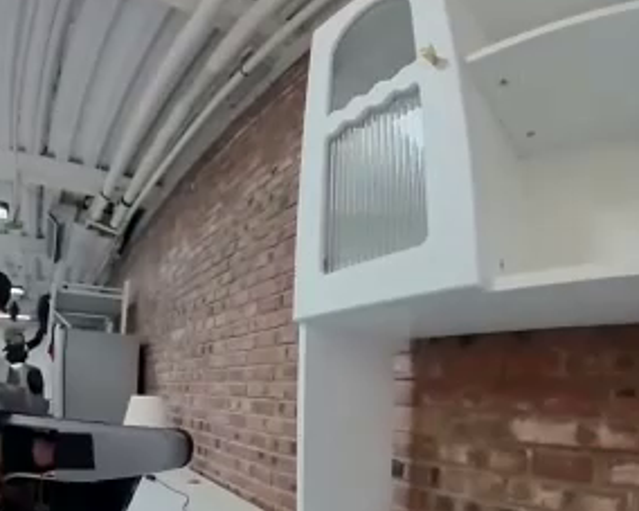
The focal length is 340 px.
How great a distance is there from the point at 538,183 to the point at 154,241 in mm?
2637

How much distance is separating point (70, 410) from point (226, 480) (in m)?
1.35

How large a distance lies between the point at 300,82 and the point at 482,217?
1.31 metres

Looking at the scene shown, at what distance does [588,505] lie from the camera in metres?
0.34

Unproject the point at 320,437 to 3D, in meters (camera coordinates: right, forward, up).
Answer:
(-0.001, 0.477, -0.281)

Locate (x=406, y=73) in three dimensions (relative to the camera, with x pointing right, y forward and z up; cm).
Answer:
(11.7, 49.2, 26.7)

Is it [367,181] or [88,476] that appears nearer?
[88,476]

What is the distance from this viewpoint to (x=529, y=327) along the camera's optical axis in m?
0.49

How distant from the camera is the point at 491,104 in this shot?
1.615 ft

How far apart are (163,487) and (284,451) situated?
61.9 cm

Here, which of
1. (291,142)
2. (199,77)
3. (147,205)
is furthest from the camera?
(147,205)

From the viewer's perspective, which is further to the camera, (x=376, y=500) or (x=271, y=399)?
(x=271, y=399)

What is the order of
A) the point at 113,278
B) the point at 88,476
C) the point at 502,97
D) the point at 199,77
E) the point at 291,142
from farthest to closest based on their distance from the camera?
1. the point at 113,278
2. the point at 199,77
3. the point at 291,142
4. the point at 502,97
5. the point at 88,476

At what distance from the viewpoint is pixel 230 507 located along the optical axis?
88.3cm

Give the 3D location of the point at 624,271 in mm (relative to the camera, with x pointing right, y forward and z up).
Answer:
(259, 238, 7)

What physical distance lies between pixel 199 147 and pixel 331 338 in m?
1.97

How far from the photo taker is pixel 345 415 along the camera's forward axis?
1.722 feet

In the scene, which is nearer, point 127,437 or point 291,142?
point 127,437

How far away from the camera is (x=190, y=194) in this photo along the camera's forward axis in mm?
2152

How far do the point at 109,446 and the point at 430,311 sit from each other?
39.6 cm

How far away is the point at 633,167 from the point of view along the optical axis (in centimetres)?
43.7

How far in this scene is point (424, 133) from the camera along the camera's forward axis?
17.12 inches

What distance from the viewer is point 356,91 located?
1.894ft
